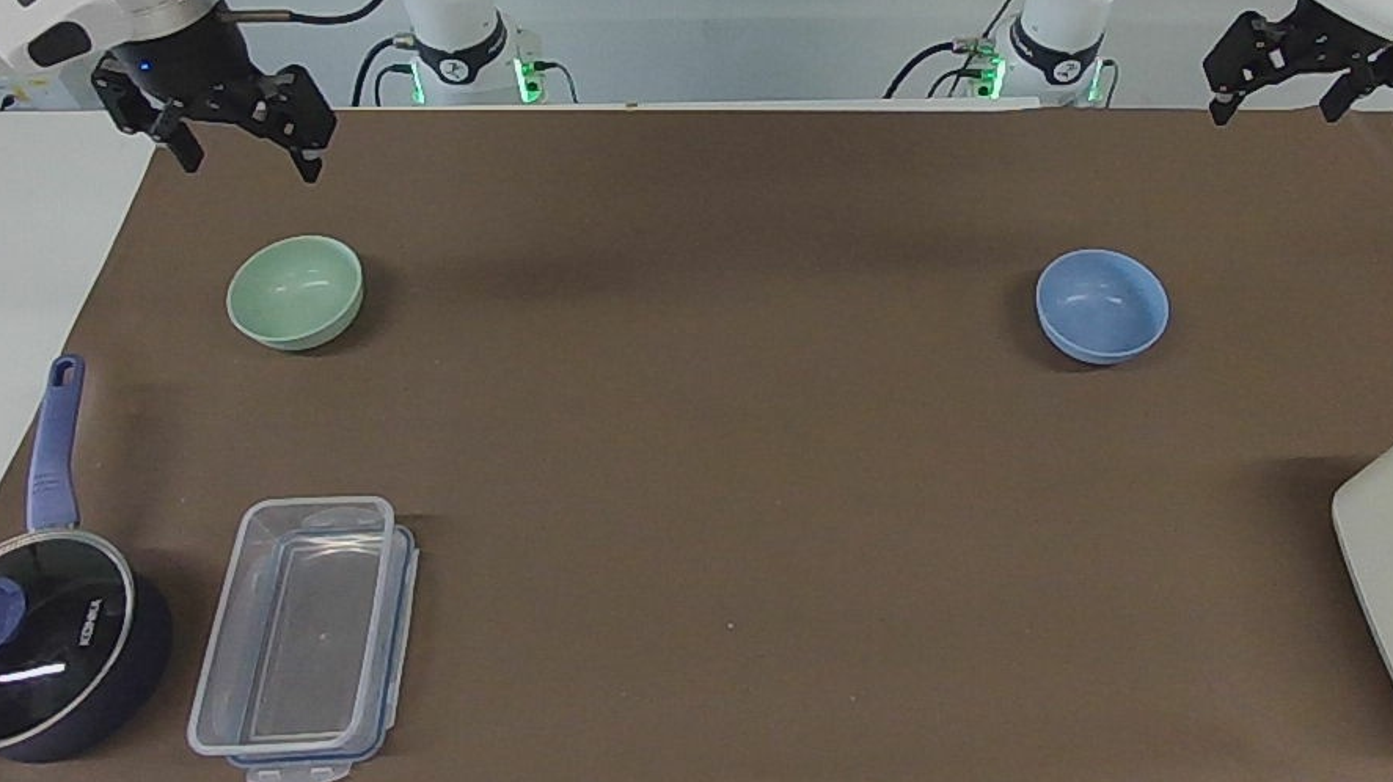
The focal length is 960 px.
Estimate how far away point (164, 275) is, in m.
1.076
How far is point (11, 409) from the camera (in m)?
0.975
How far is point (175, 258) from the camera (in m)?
1.088
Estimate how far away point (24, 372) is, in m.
1.000
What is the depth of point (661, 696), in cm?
83.1
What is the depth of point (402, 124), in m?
1.219
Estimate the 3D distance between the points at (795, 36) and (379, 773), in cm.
152.1
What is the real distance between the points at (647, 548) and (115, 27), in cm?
58.9
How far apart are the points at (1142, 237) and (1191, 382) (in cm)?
19.7
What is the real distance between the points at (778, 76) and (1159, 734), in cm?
150.8
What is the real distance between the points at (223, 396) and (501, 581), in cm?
36.8
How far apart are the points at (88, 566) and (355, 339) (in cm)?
30.8
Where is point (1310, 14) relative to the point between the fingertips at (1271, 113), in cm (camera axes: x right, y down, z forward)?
-3.2, -4.7, -11.1
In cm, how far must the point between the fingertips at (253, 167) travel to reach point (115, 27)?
19.1
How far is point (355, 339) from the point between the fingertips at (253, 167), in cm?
32.5
